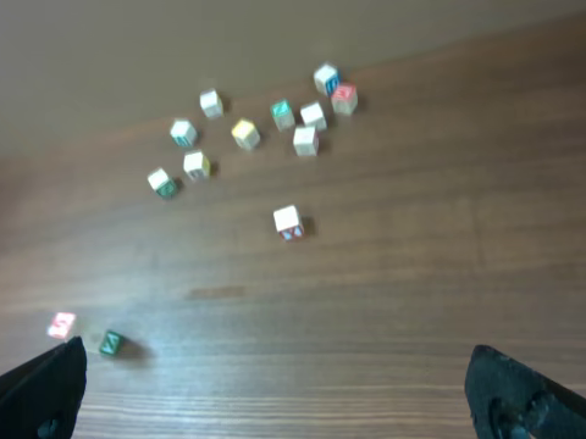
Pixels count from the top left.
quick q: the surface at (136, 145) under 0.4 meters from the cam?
nope

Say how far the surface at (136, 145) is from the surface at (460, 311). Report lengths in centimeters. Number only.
62.1

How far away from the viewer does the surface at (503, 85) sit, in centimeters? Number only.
57.5

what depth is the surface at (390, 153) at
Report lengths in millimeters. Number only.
571

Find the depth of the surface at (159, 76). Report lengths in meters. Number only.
0.687

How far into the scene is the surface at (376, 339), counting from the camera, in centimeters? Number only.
44.4

